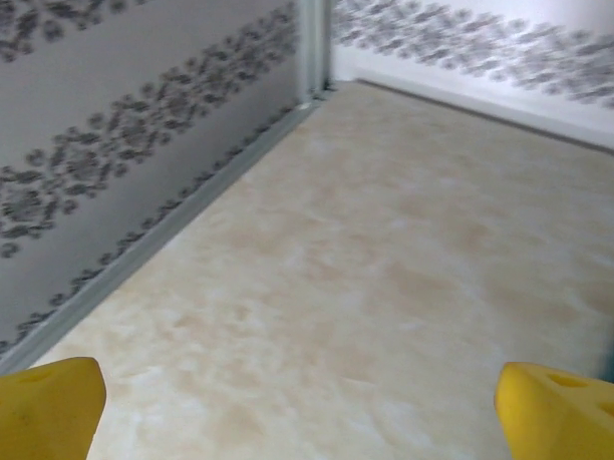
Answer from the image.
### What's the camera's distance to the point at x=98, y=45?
315 mm

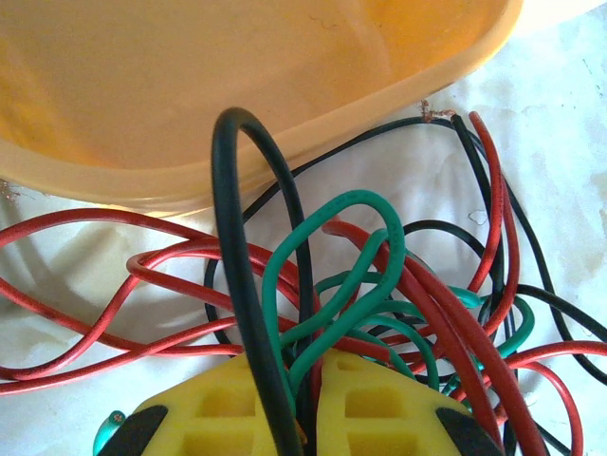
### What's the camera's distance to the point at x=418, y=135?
168 mm

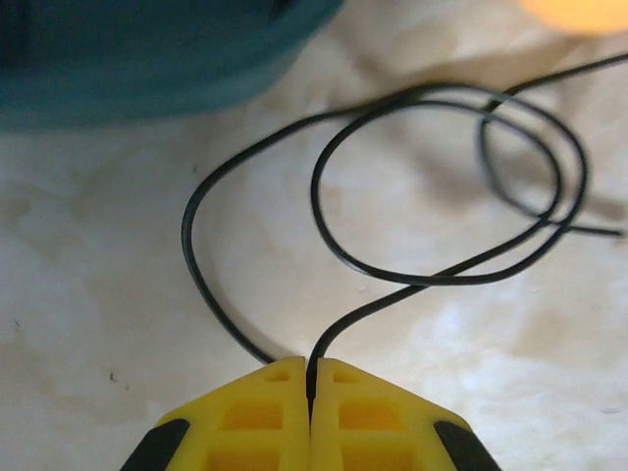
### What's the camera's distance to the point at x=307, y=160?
138 mm

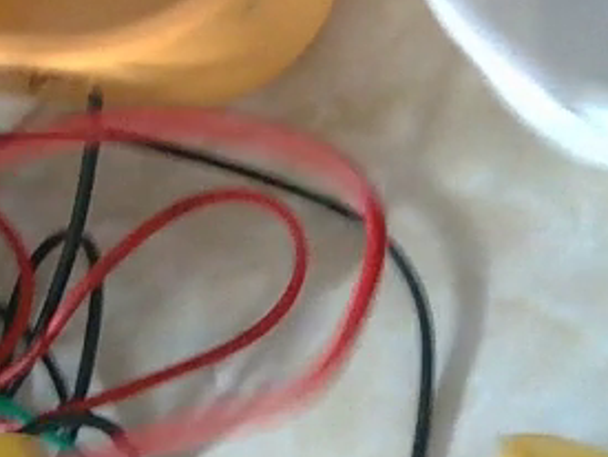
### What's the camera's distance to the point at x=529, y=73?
143 mm

